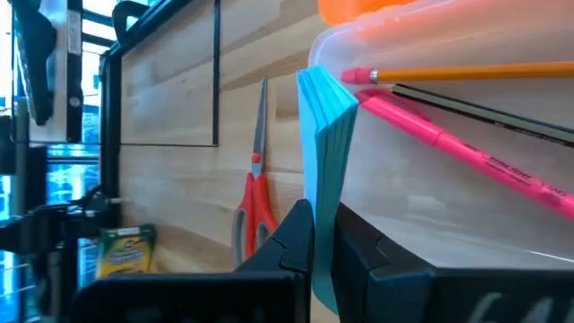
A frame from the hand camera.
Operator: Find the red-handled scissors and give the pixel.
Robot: (256,205)
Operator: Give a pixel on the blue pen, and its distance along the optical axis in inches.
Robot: I can't spot any blue pen.
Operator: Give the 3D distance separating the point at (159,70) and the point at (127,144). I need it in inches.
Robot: 8.0 inches.
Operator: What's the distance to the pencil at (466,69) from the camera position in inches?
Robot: 6.4 inches.
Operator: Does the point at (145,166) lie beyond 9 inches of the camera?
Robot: Yes.
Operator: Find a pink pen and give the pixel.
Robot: (447,137)
